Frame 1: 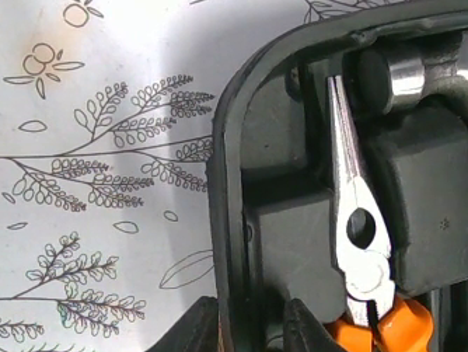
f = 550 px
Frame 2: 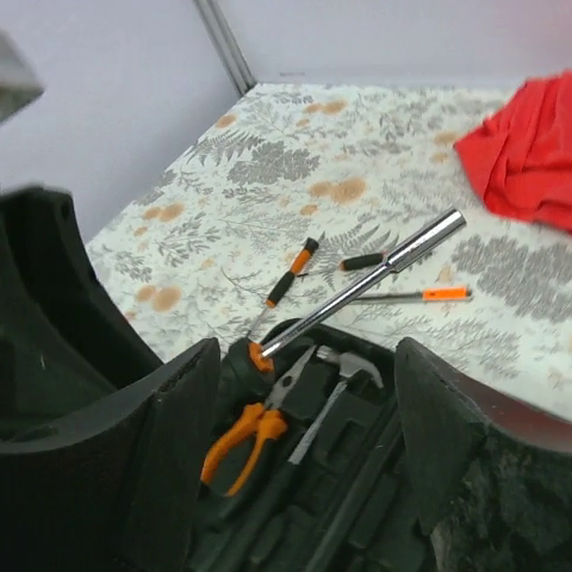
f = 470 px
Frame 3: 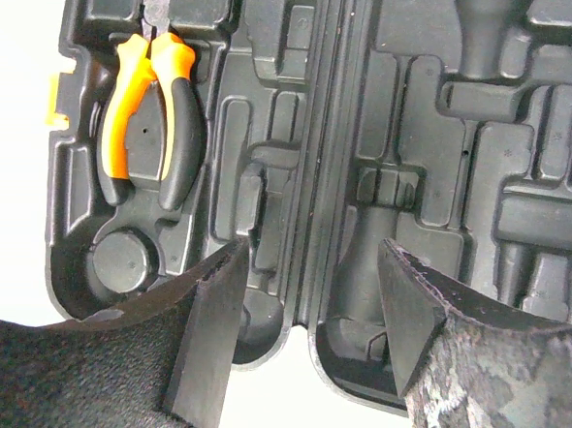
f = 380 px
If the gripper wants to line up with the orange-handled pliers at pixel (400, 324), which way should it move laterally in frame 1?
Right

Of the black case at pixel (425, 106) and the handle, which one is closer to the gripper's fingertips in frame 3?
The black case

